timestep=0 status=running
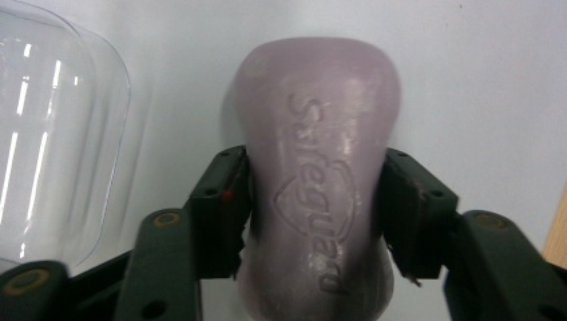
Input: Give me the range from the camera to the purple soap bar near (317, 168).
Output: 7.3 centimetres
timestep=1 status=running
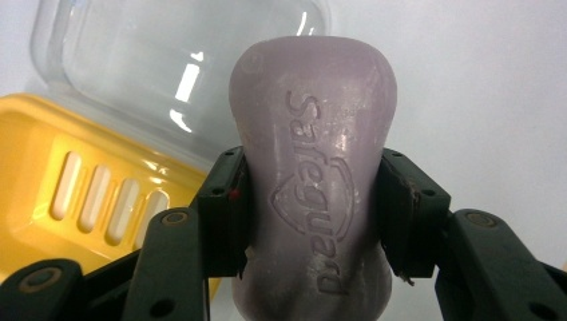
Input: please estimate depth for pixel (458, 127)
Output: 15.3 centimetres
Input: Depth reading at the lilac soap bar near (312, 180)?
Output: 7.9 centimetres
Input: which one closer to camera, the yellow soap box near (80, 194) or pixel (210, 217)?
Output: pixel (210, 217)
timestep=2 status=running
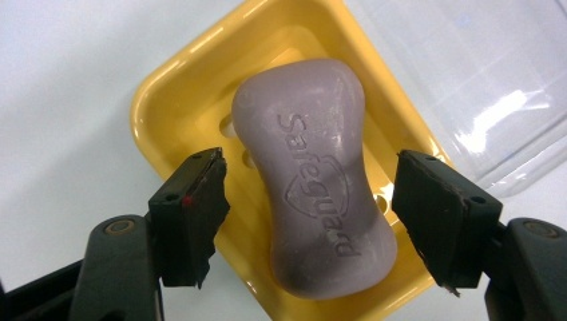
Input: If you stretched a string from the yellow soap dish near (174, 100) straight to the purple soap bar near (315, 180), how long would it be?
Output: 6.4 centimetres
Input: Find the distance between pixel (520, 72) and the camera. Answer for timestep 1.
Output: 14.6 centimetres
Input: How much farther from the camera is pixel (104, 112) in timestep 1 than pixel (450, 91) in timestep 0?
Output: 5.2 centimetres
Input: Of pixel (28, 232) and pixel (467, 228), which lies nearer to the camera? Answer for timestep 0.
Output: pixel (467, 228)
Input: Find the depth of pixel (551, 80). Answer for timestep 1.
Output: 14.6 centimetres
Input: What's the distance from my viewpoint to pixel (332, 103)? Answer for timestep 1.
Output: 7.7 centimetres
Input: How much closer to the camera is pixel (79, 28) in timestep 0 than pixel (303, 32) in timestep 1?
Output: 4.2 centimetres
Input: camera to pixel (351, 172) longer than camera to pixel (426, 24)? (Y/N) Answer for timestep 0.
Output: N
